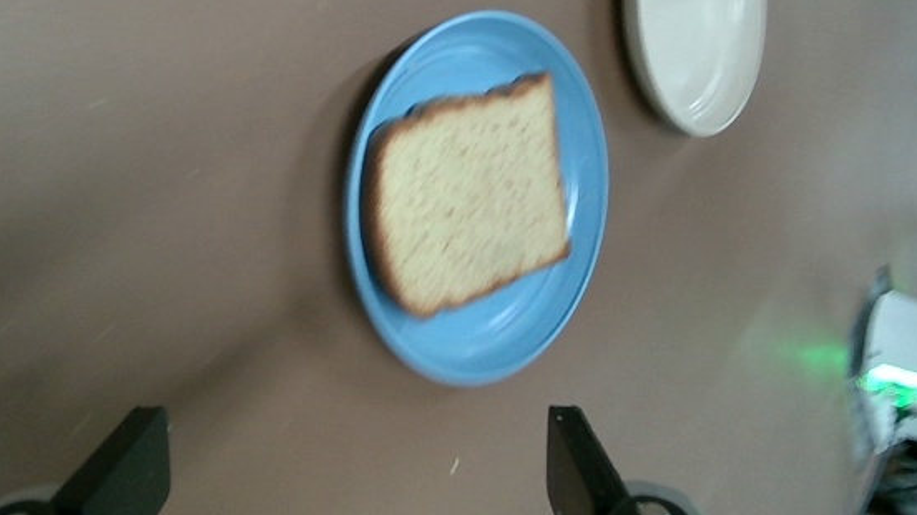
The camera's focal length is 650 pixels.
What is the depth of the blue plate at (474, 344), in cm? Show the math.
Actual size ≈ 19.4 cm
Edge pixels: (475, 14), (475, 384)
Size in pixels = 384 - 14 = 370 px
Depth = focal length · actual size / size in pixels = 650 · 19.4 / 370 = 34.1 cm
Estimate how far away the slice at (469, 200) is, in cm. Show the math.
Actual size ≈ 10.7 cm
Edge pixels: (443, 100), (494, 290)
Size in pixels = √((494 - 443)² + (290 - 100)²) = 197 px
Depth = focal length · actual size / size in pixels = 650 · 10.7 / 197 = 35.3 cm
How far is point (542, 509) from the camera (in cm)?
42.5
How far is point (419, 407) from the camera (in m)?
0.351
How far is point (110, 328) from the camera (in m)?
0.247
